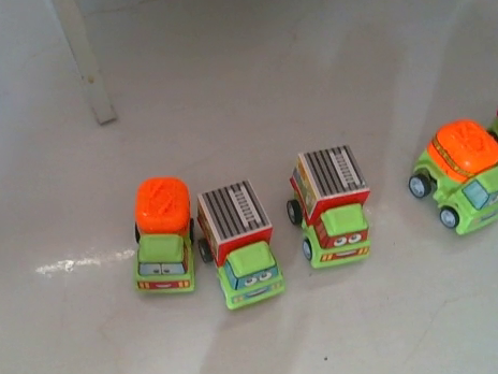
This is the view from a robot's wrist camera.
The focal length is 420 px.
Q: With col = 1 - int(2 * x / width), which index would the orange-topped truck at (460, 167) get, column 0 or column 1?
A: column 0
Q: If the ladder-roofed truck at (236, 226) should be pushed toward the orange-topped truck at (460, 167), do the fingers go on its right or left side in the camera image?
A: left
